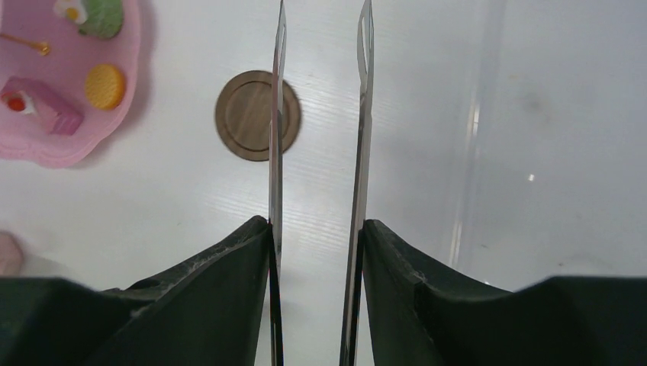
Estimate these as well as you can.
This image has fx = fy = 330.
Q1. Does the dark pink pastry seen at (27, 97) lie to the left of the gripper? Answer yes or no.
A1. Yes.

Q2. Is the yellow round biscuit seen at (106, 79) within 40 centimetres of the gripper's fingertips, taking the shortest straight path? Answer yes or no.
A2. Yes.

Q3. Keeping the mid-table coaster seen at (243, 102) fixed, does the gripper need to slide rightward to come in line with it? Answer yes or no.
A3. No.

